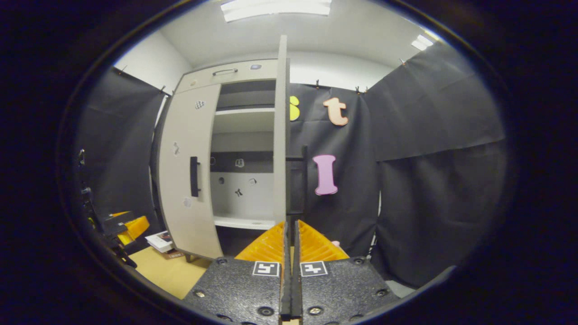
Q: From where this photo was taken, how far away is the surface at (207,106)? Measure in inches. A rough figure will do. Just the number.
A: 16
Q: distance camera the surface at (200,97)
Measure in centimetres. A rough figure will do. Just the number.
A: 41
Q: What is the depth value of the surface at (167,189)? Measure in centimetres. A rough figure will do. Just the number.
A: 40
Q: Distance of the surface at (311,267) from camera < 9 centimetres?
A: yes
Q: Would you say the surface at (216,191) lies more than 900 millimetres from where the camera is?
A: no
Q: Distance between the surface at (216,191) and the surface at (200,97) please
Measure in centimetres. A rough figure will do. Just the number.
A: 52
